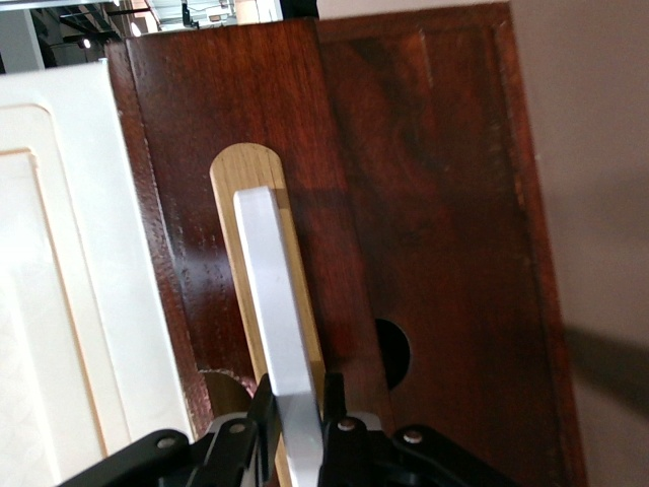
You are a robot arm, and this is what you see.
Query: What's the range from the camera to pixel (x=536, y=370) in meters? Answer in a sentence.
Result: It's roughly 0.220 m from the lens.
Query: Is the white handle at (x=273, y=293) farther from the camera than pixel (x=87, y=447)?
Result: no
Query: If I'm looking through this camera, how far away is the tan strip at (x=231, y=171) in meters? Tell me briefly.
Result: 0.155 m.
Query: Estimate how far from the lens pixel (x=284, y=61) is. I need it in meters. Tell me briefly.
Result: Roughly 0.161 m.
Query: Estimate the camera's range to pixel (x=428, y=55). I need it in meters. Tell me briefly.
Result: Around 0.197 m.
Query: I need the actual distance from pixel (x=428, y=55) to the white handle at (x=273, y=293), not the on-screen one. I need it in meters. Tell me briefly.
Result: 0.146 m
Query: Determine whether pixel (x=441, y=58) is located at a distance greater than 0.48 m from the camera.
Result: no
